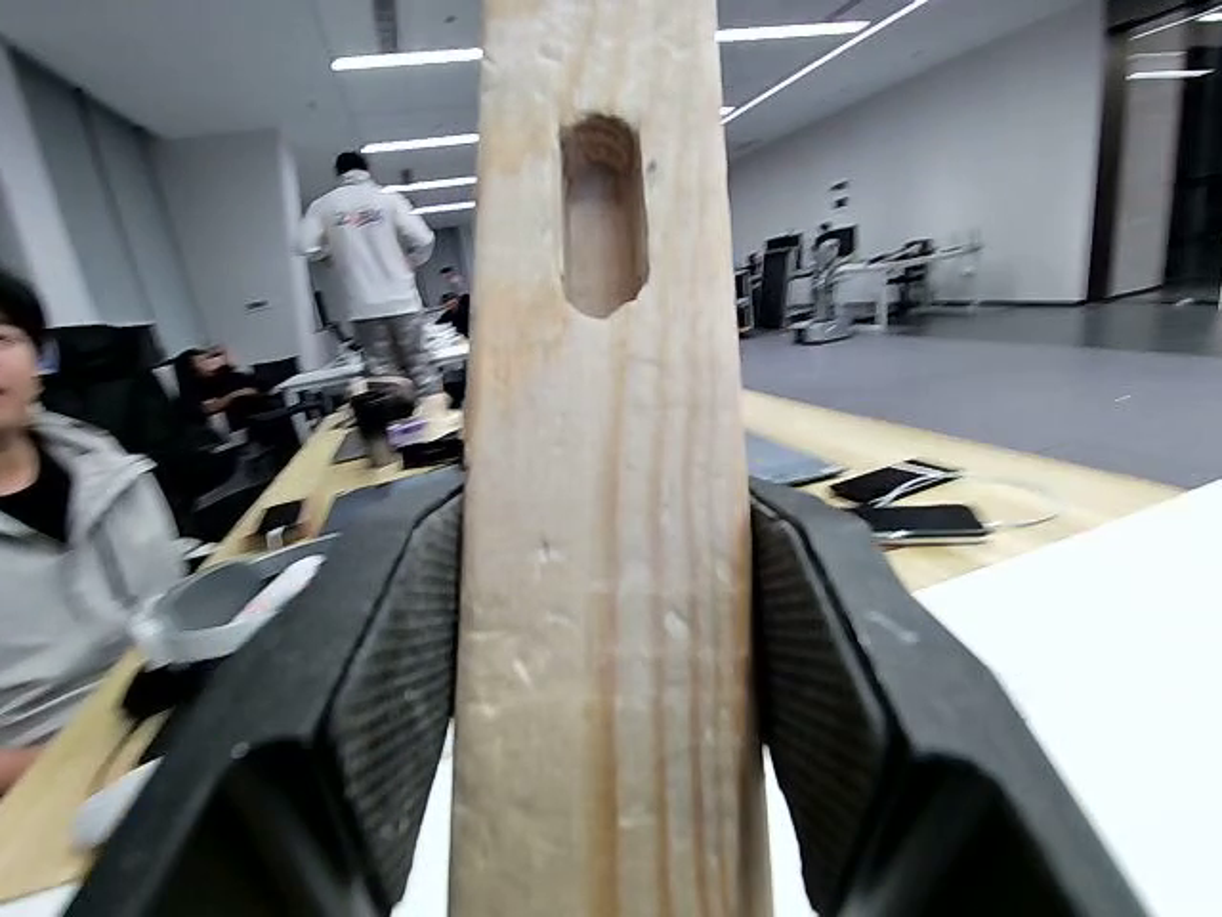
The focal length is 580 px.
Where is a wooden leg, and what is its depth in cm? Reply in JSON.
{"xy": [608, 797], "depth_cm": 7.0}
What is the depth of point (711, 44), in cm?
9.3
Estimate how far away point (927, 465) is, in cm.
83.5
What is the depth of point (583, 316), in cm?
8.4
